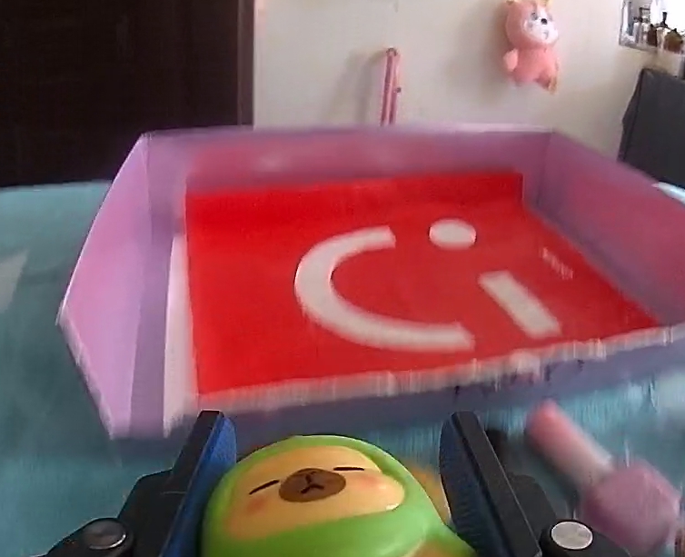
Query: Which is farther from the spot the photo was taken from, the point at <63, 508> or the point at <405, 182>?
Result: The point at <405, 182>
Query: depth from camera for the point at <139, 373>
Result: About 23.9 cm
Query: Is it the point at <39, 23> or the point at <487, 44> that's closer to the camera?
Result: The point at <39, 23>
